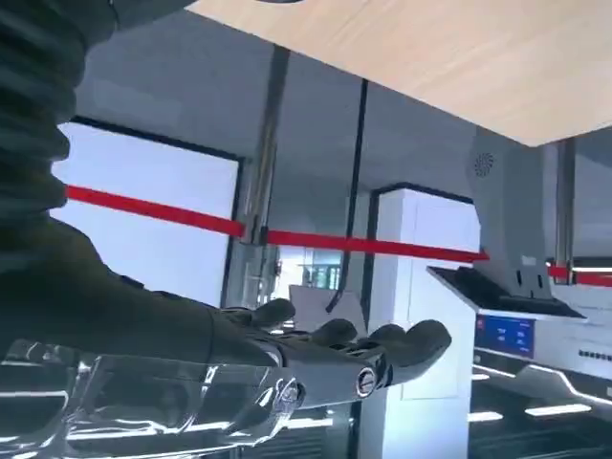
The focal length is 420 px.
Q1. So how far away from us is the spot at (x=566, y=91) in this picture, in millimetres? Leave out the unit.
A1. 464

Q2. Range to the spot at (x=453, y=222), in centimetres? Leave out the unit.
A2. 377.8

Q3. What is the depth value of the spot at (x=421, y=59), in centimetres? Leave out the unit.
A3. 44.1

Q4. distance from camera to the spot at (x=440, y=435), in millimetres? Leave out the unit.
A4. 3581

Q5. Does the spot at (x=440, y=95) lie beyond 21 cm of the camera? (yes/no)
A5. Yes

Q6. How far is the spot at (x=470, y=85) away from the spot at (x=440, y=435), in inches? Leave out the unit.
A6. 151.2

